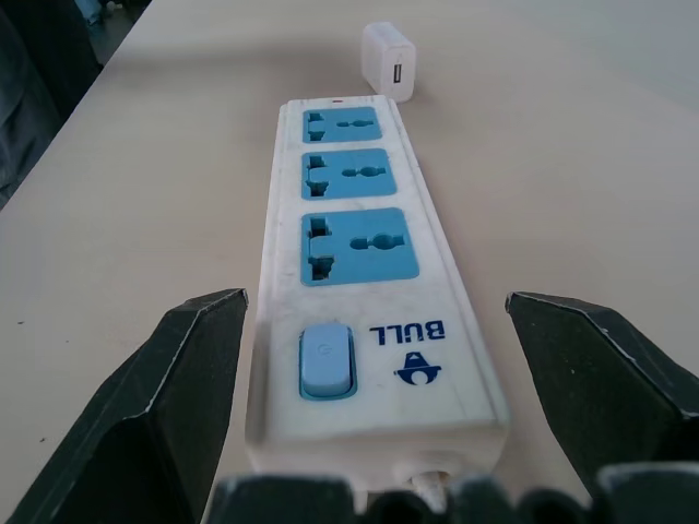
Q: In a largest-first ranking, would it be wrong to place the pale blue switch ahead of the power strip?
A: Yes.
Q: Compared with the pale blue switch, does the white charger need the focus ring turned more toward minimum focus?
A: No.
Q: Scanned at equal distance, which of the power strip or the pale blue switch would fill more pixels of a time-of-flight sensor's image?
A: The power strip.
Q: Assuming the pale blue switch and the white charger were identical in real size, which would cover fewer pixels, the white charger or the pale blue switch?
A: The white charger.
